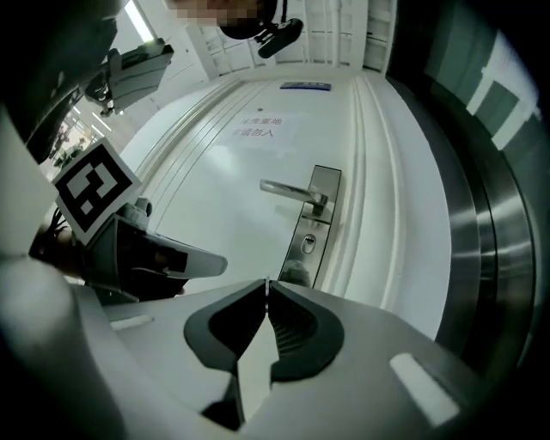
Q: So how far away from us is the spot at pixel (186, 169) in this picture?
[A] 43 centimetres
[B] 77 centimetres
A: A
Q: For this photo, is the spot at pixel (339, 294) or the spot at pixel (264, 176) closer to the camera?
[A] the spot at pixel (264, 176)
[B] the spot at pixel (339, 294)
A: B
Q: What's the range from the camera to the spot at pixel (177, 212)?
[A] 17 centimetres
[B] 36 centimetres
[C] 74 centimetres
A: B
Q: Which is the far one, the spot at pixel (180, 245) or the spot at pixel (385, 174)?
[A] the spot at pixel (385, 174)
[B] the spot at pixel (180, 245)
A: A
Q: The spot at pixel (294, 135) — depth?
[A] 22 centimetres
[B] 38 centimetres
[C] 64 centimetres
A: B
Q: distance the spot at pixel (177, 212) and the spot at pixel (186, 169)
[A] 18 centimetres
[B] 31 centimetres
A: A
Q: Now find how far the spot at pixel (180, 245) is from the spot at pixel (385, 174).
[A] 60 centimetres
[B] 162 centimetres
[C] 36 centimetres
[D] 99 centimetres
A: C
Q: What's the as-the-crow-flies distance from the spot at pixel (339, 294) to the spot at pixel (294, 135)?
[A] 99 centimetres
[B] 148 centimetres
[C] 66 centimetres
[D] 44 centimetres
A: D
